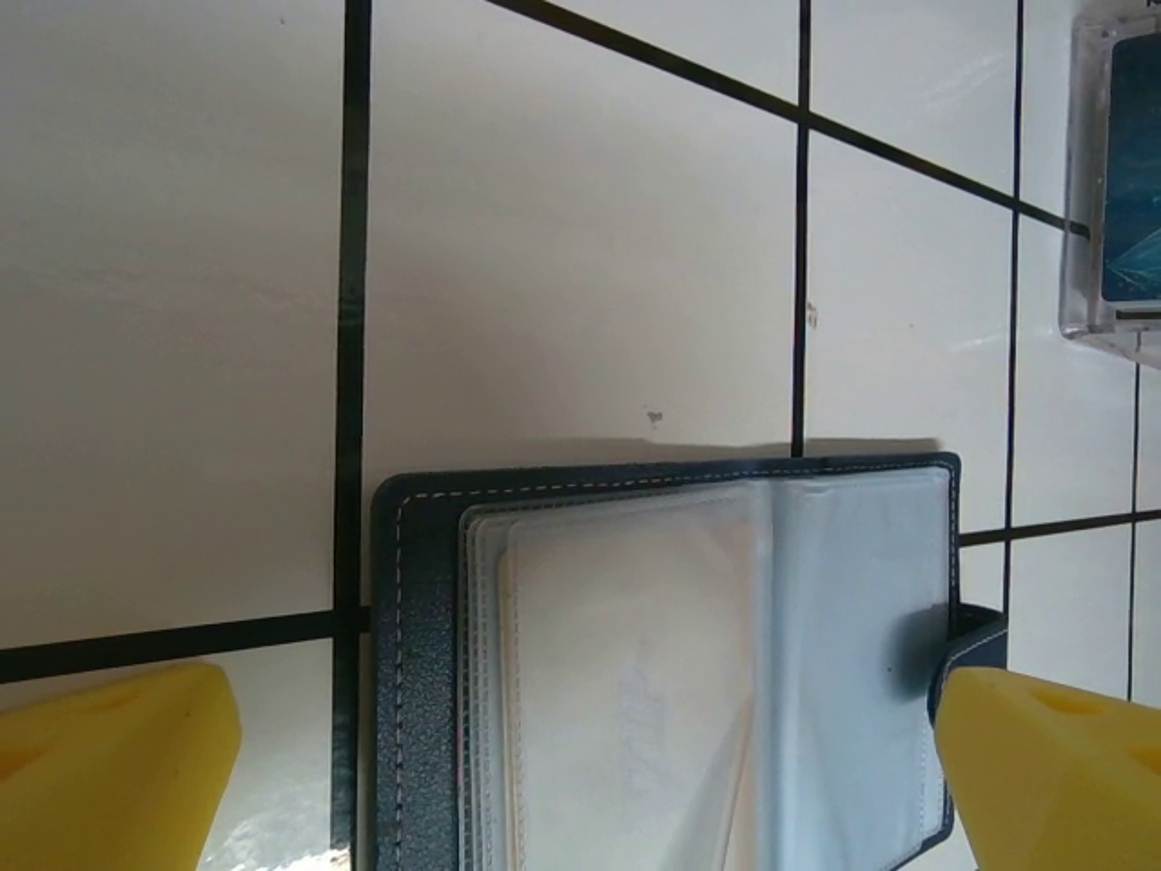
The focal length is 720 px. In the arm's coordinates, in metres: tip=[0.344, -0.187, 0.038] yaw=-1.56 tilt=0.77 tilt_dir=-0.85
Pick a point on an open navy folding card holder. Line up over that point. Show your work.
Open navy folding card holder: pixel (672, 654)
Spot straight below the gripper: (512, 665)
Offset right in the picture ≈ 0.032 m
Offset up in the picture ≈ -0.003 m
Picture right, in the arm's axes = (cos(yaw), sin(yaw)) = (cos(-1.56), sin(-1.56)) = (0.011, -1.000)
Picture up, in the arm's axes = (-sin(yaw), cos(yaw)) = (1.000, 0.011)
Move = offset right * picture right + offset up * picture up = 0.032 * (0.011, -1.000) + (-0.003) * (1.000, 0.011) = (-0.003, -0.032) m
Target = tip + move = (0.344, -0.187) + (-0.003, -0.032) = (0.341, -0.219) m
Distance to move = sqrt((-0.003)^2 + (-0.032)^2) = 0.032 m
Lined up before moving (within 0.02 m)? 0.032 >= 0.02, so no
